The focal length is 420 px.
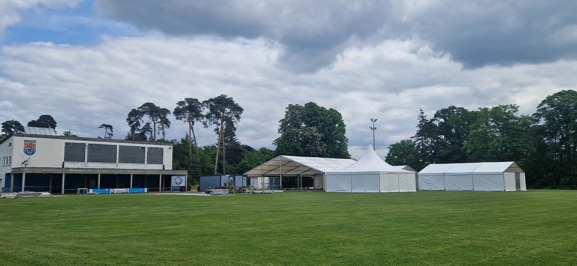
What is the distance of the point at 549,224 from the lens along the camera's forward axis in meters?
10.5

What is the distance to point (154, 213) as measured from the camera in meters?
14.8

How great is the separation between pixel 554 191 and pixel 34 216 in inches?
1669

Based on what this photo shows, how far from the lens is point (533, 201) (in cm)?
2009

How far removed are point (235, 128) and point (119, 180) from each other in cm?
2568

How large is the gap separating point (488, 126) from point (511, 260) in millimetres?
54734

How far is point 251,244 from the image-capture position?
8055mm

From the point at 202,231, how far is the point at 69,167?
37659 millimetres

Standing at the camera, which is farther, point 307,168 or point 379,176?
point 307,168

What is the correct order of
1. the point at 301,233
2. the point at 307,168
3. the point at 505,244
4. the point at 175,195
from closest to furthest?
the point at 505,244, the point at 301,233, the point at 175,195, the point at 307,168

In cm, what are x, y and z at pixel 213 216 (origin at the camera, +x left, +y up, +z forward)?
(244, -273, 1356)

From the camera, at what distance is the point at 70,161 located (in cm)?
4328

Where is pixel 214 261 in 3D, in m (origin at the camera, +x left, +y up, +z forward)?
(1.16, -2.02, 6.50)

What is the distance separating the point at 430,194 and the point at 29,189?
3762cm

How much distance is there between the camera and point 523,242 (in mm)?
7945

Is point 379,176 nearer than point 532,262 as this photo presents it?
No

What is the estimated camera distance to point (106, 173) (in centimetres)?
4228

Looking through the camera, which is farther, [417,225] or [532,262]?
[417,225]

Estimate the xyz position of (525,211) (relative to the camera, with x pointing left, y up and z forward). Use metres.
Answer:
(-8.07, -2.70, 14.15)

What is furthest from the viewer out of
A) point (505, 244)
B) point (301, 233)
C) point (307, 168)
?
point (307, 168)

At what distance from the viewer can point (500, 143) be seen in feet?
176

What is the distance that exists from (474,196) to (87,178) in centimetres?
3851

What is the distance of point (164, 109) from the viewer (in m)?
70.6
